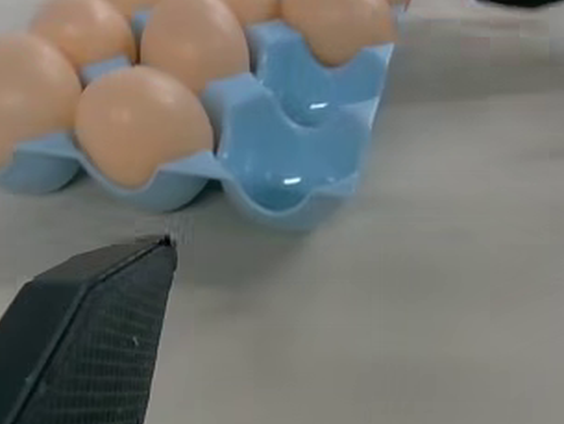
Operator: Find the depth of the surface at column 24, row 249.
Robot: 23.9 centimetres
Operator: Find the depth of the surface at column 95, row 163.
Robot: 21.4 centimetres
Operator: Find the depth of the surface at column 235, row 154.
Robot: 22.1 centimetres
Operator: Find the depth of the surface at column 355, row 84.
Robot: 25.3 centimetres
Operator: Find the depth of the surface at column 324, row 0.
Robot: 26.6 centimetres
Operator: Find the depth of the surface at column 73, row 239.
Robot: 23.9 centimetres
